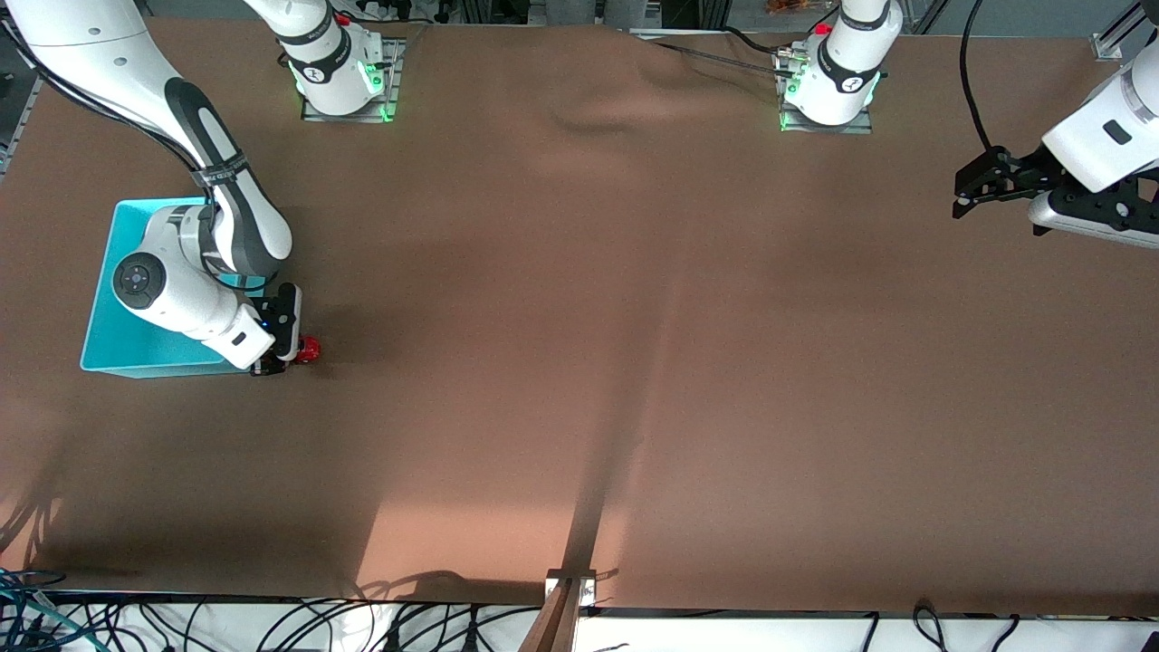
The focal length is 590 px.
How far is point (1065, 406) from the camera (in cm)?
106.1
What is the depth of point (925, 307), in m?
1.118
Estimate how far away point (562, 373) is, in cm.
107.6
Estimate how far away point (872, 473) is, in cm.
102.3
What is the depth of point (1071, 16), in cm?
235.5
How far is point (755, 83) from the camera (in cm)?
127.8
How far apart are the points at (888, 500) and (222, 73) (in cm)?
158.8
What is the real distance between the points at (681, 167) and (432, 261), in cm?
53.7
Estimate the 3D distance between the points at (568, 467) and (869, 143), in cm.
90.8
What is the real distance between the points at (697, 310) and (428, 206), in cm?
57.2
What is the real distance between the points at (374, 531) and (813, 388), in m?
0.804
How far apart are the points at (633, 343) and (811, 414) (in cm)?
34.0
